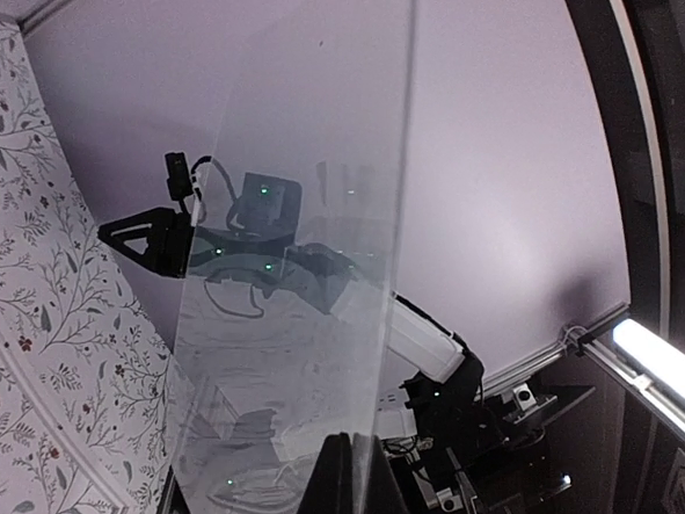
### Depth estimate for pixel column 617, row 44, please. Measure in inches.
47.3 inches

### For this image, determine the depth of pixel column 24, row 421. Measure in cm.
27.1 centimeters

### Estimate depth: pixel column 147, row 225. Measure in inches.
15.0 inches

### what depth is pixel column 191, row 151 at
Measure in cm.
58.2 centimeters

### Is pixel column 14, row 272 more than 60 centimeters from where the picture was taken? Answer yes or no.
no

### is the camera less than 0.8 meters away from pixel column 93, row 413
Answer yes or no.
yes

